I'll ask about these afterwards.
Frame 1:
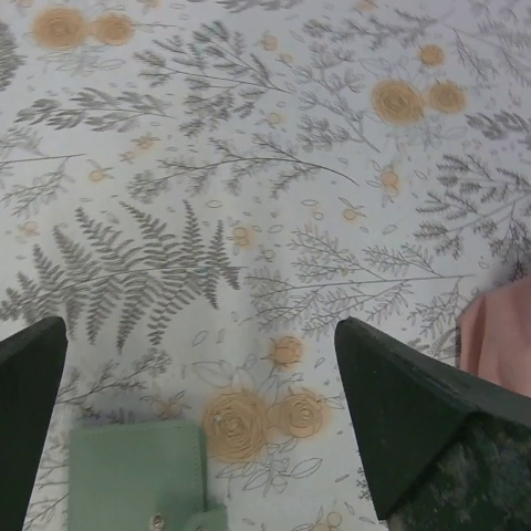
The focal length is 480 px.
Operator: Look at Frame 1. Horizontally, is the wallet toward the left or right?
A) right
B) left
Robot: B
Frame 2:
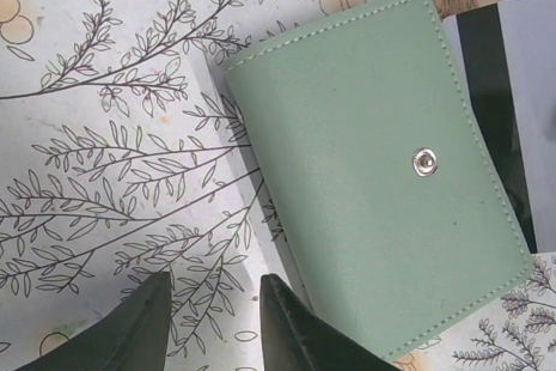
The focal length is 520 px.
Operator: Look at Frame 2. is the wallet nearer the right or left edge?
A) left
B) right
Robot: B
